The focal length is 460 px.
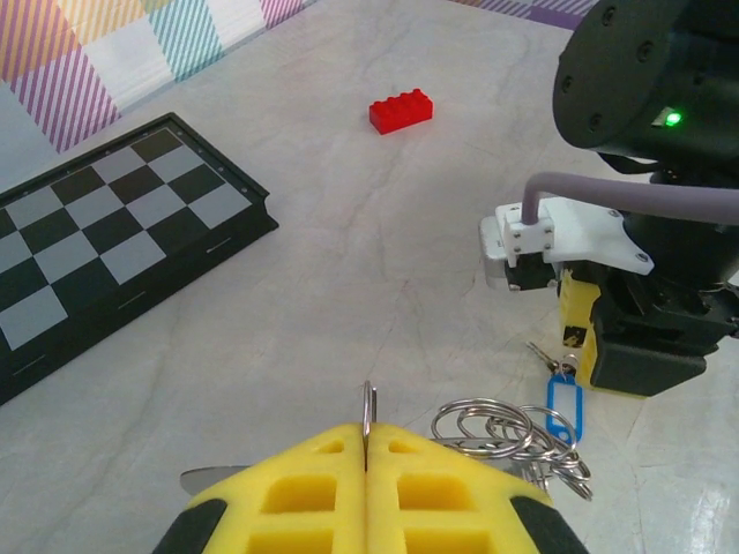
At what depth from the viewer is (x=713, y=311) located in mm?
211

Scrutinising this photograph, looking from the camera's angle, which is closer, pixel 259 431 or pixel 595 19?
pixel 595 19

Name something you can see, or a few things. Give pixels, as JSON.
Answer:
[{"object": "keyring", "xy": [367, 404]}]

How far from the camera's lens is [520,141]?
47.2 cm

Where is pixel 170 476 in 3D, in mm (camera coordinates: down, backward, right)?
(128, -291, -125)

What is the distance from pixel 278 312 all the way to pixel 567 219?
224 millimetres

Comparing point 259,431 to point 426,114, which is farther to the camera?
point 426,114

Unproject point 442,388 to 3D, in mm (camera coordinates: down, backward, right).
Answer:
(76, -315, 56)

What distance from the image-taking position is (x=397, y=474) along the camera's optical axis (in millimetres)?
70

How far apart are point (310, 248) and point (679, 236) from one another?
0.272 m

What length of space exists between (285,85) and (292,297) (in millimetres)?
325

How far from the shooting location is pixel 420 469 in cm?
7.1

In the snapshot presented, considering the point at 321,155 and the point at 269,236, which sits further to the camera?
the point at 321,155

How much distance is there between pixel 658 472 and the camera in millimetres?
274

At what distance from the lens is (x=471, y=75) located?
1.816 ft

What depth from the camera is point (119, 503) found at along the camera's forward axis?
0.283 meters

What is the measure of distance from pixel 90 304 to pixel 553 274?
0.312 m

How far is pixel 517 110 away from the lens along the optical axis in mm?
504
